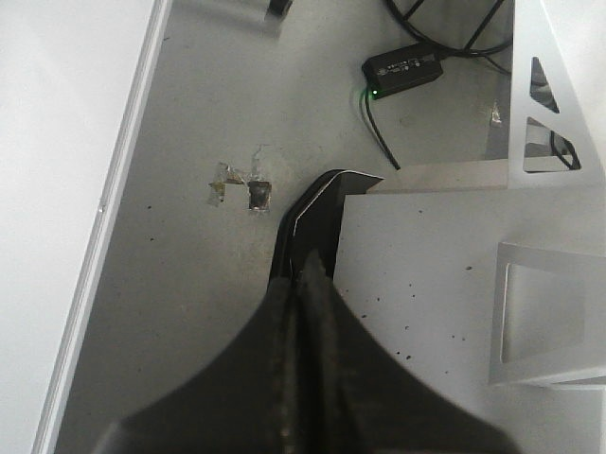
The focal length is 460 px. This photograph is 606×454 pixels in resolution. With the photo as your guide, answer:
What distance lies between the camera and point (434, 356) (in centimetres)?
57.3

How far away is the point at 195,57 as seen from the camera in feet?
3.66

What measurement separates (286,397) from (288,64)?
1163 mm

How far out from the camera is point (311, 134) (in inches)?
45.19

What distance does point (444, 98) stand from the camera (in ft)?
4.12

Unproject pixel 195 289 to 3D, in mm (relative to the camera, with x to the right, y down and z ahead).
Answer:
(-234, 181, 1005)

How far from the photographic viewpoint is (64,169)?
301 mm

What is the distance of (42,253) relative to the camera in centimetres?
29.1

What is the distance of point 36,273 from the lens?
0.29 m

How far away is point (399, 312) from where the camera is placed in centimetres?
66.5

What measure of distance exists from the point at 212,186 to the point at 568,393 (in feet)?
2.67

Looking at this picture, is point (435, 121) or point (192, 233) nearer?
point (192, 233)

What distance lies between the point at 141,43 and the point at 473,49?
1148 millimetres

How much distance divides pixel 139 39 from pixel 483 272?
1.422 feet

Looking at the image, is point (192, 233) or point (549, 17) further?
point (192, 233)

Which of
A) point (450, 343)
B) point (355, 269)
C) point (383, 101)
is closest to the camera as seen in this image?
point (450, 343)

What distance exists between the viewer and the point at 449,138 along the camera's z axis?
124.2 centimetres

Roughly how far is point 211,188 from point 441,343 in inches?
25.80

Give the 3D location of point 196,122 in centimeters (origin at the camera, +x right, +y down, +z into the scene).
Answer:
(-25.0, -19.5, 108.3)

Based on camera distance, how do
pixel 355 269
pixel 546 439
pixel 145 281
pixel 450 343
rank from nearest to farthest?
pixel 546 439 < pixel 450 343 < pixel 355 269 < pixel 145 281

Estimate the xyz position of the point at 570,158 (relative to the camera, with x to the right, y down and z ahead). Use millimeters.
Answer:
(264, -47, 463)

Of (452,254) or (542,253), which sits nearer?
(542,253)
